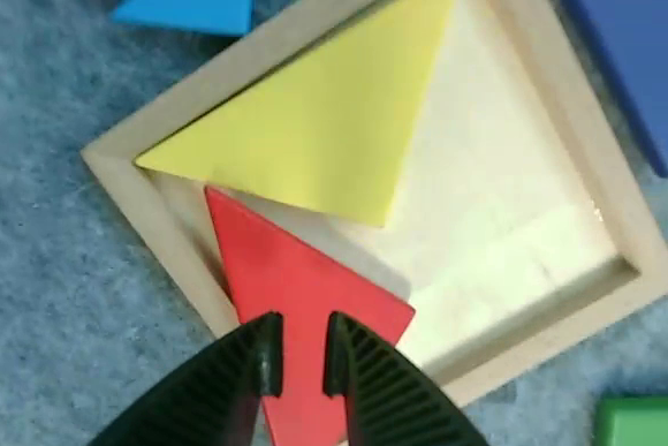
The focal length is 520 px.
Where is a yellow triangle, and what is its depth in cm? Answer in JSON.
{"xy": [325, 137], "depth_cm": 13.4}
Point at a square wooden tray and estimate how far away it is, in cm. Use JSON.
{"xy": [268, 54], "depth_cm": 13.0}
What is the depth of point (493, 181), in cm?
14.7
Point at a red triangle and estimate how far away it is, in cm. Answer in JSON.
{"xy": [309, 299], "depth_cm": 14.1}
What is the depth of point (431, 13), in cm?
12.8
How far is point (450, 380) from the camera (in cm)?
15.3
